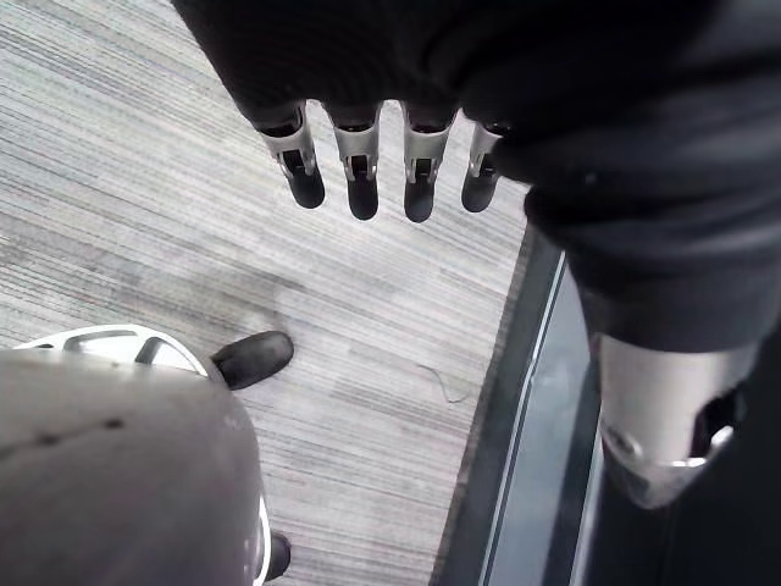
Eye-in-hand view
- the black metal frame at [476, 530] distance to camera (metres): 0.56
